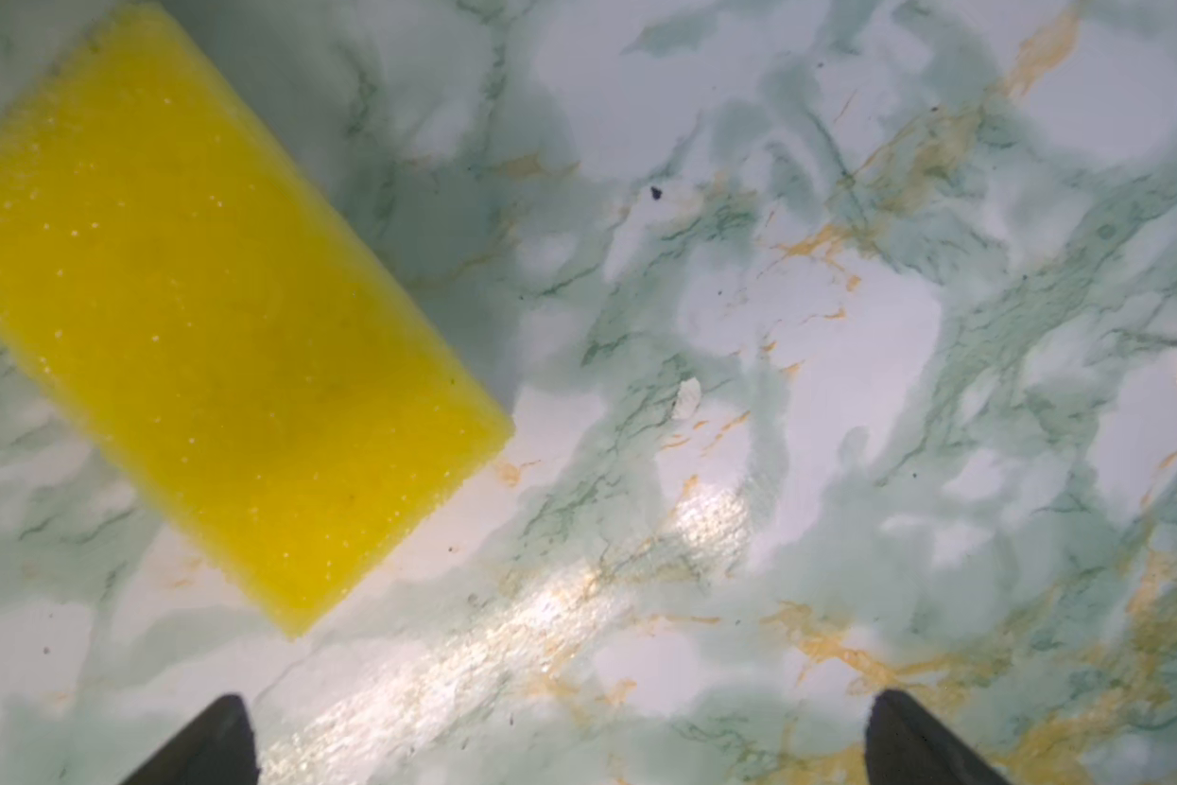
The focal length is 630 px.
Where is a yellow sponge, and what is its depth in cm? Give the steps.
Pixel: (127, 233)
Edges: (89, 433), (331, 210)
Apparent span = √((331 - 89)² + (433 - 210)²) = 329 px
True span ≈ 6.8 cm
Depth = focal length × true span / apparent span = 630 × 6.8 / 329 = 13.0 cm
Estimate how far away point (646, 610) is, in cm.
17.5
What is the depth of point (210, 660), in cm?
16.4
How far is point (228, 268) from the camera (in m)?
0.131
